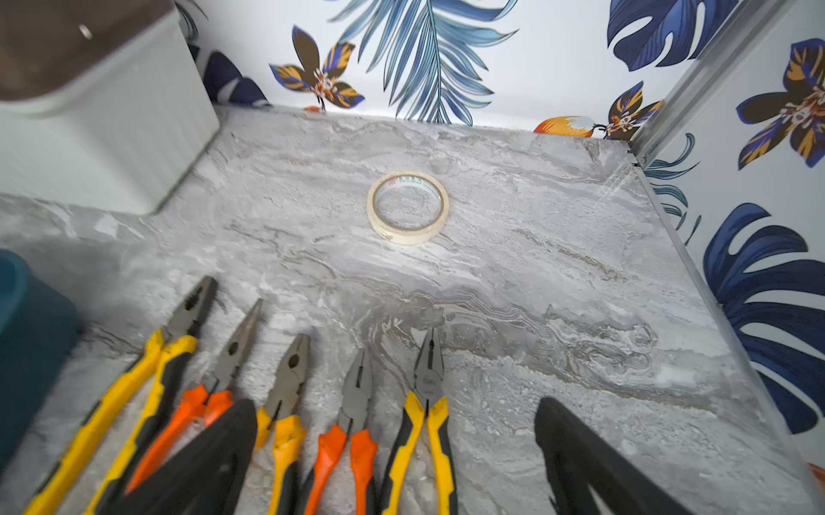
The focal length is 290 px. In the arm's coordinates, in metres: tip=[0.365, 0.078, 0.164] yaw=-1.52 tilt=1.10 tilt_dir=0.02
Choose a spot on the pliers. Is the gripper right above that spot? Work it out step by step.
Pliers: pixel (425, 404)
Where the gripper would land: (387, 452)
Offset right in the picture ≈ 0.030 m
Offset up in the picture ≈ 0.031 m
Picture right, in the arm's axes = (cos(yaw), sin(yaw)) = (cos(-1.52), sin(-1.52)) = (0.051, -0.999)
Picture up, in the arm's axes = (-sin(yaw), cos(yaw)) = (0.999, 0.051)
Move = offset right · picture right + offset up · picture up = 0.030 · (0.051, -0.999) + 0.031 · (0.999, 0.051) = (0.032, -0.028) m
New position = tip + move = (0.365, 0.078) + (0.032, -0.028) = (0.397, 0.050) m
Length of the move = √(0.032² + (-0.028)²) = 0.043 m
Lined up (within 0.02 m)? 0.043 ≥ 0.02, so no
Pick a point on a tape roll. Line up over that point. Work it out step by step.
Tape roll: pixel (408, 237)
Where the gripper would land: (387, 452)
Offset right in the picture ≈ 0.015 m
Offset up in the picture ≈ 0.181 m
Picture right, in the arm's axes = (cos(yaw), sin(yaw)) = (cos(-1.52), sin(-1.52)) = (0.051, -0.999)
Picture up, in the arm's axes = (-sin(yaw), cos(yaw)) = (0.999, 0.051)
Move = offset right · picture right + offset up · picture up = 0.015 · (0.051, -0.999) + 0.181 · (0.999, 0.051) = (0.182, -0.006) m
New position = tip + move = (0.365, 0.078) + (0.182, -0.006) = (0.547, 0.072) m
Length of the move = √(0.182² + (-0.006)²) = 0.182 m
Lined up already (within 0.02 m)? 0.182 ≥ 0.02, so no
